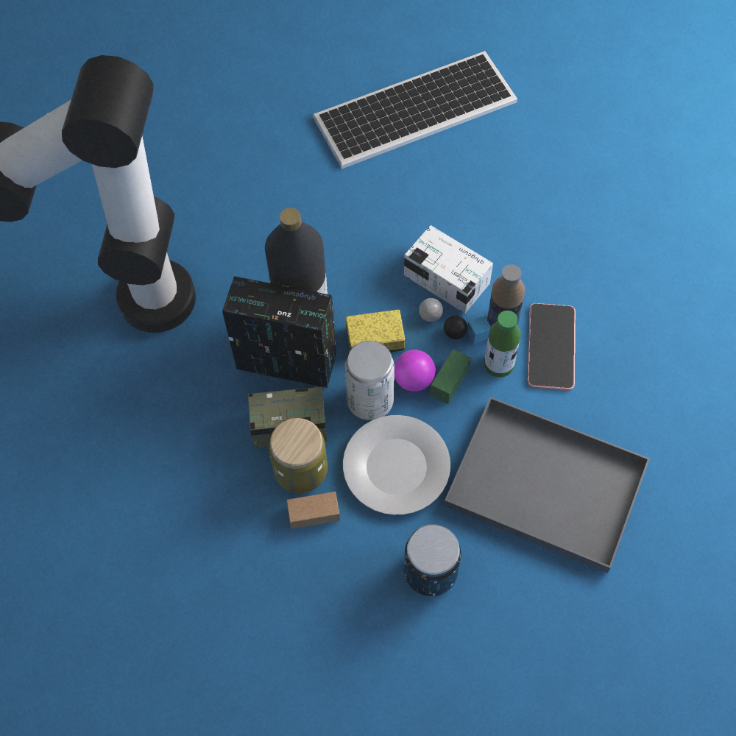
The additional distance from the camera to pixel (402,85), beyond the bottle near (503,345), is 36cm.
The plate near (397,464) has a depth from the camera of 178cm.
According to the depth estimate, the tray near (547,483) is 177cm from the camera.
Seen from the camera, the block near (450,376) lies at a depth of 182cm.
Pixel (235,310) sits 170cm from the camera.
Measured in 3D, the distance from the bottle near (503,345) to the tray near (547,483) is 23cm.
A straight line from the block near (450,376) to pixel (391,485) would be 20cm long.
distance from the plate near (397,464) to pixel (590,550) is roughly 32cm
